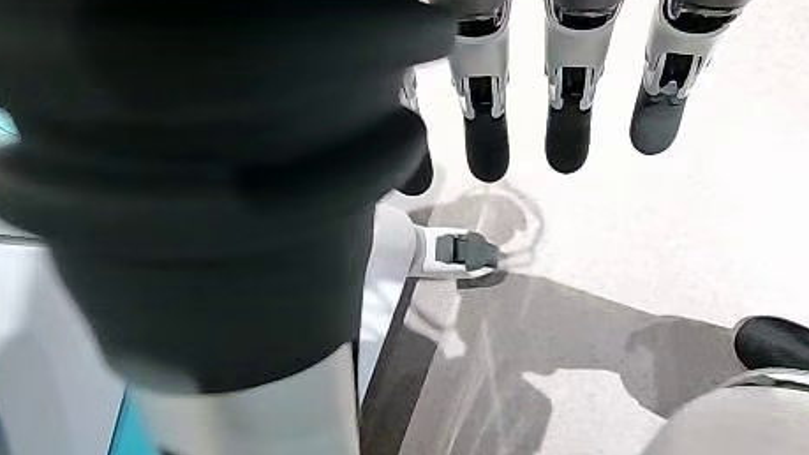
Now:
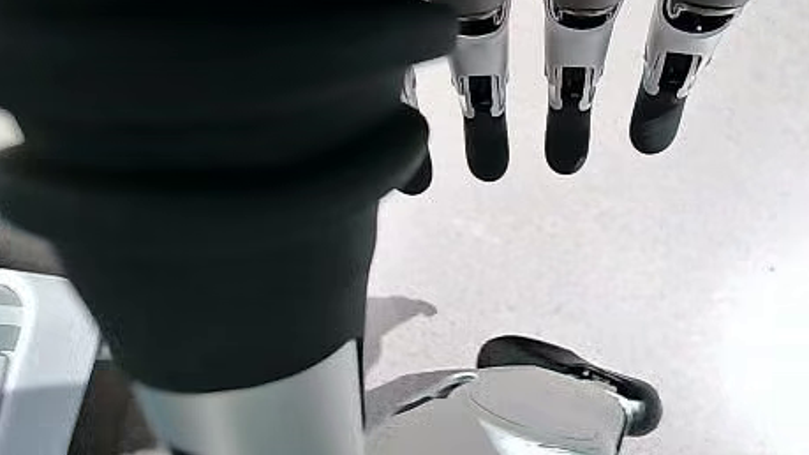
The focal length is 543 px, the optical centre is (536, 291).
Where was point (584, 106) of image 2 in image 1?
on the gripper
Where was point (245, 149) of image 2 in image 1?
on the gripper
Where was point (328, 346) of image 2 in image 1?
on the gripper
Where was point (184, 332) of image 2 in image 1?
on the gripper
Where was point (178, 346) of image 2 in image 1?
on the gripper
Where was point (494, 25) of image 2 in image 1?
on the gripper
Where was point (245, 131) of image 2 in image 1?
on the gripper
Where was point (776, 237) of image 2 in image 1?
out of view
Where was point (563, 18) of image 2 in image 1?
on the gripper
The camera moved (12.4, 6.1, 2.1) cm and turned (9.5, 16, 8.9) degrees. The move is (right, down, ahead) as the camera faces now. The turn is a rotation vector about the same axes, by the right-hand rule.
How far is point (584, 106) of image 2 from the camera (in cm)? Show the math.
Match in image 1: it moves with the camera, so can't triangulate
Estimated depth ≈ 15.8 cm
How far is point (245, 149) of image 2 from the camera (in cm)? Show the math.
Match in image 1: it moves with the camera, so can't triangulate
Estimated depth ≈ 5.0 cm
